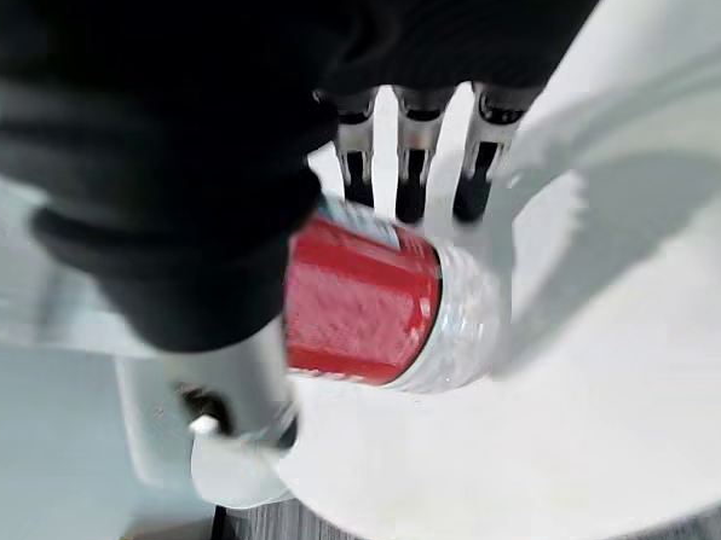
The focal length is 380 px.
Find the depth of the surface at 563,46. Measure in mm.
Approx. 63 millimetres
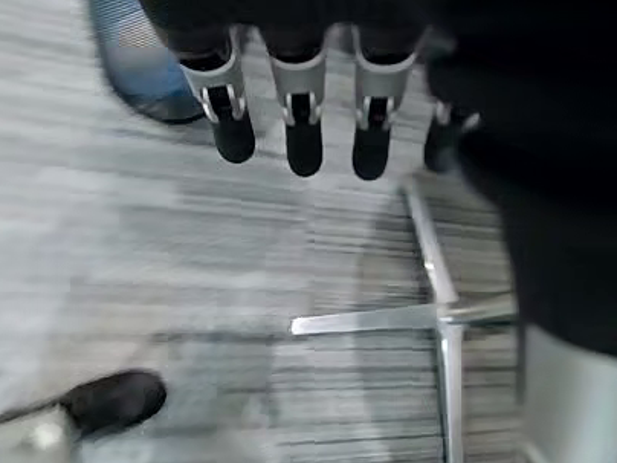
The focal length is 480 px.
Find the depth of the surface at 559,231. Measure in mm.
Approx. 67 millimetres
